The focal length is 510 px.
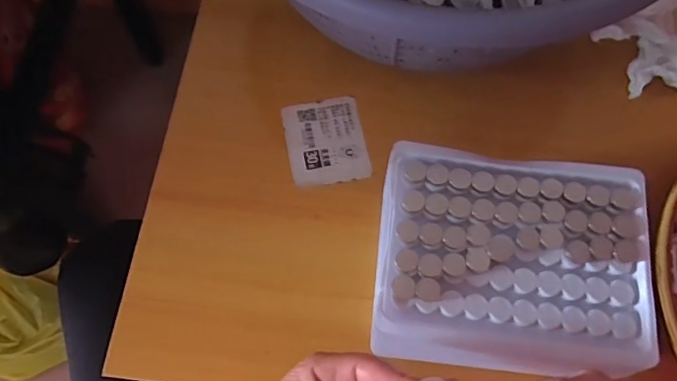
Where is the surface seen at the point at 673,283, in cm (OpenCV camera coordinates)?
(17.7, 4.9, 27.1)

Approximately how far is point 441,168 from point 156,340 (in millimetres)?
181

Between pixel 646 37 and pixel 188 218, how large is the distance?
31.8 centimetres

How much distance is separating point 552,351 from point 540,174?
8.6 centimetres

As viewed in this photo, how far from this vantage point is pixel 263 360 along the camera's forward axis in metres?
0.28

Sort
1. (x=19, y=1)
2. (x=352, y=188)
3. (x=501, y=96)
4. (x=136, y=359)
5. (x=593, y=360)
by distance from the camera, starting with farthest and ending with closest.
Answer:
(x=19, y=1) → (x=501, y=96) → (x=352, y=188) → (x=136, y=359) → (x=593, y=360)

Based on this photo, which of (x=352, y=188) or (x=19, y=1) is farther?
(x=19, y=1)

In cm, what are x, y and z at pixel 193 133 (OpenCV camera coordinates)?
(-9.2, -3.6, 32.3)

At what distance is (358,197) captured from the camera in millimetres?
311

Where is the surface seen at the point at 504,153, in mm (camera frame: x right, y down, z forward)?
(108, -24, 333)

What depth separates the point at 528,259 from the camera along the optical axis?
0.25m

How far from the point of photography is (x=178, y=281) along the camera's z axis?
0.29 metres

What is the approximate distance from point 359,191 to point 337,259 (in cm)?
4.4

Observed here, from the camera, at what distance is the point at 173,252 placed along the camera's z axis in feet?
0.98

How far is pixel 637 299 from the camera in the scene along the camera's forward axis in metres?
0.25

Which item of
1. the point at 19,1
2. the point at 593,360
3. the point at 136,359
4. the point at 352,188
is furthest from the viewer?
the point at 19,1

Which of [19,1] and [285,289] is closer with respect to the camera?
[285,289]

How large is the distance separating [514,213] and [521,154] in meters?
0.09

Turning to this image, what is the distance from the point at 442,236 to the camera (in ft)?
0.82

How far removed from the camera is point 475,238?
0.25m

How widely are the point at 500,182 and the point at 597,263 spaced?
0.199ft

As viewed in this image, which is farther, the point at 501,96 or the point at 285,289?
the point at 501,96

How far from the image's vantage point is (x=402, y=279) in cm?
24.2
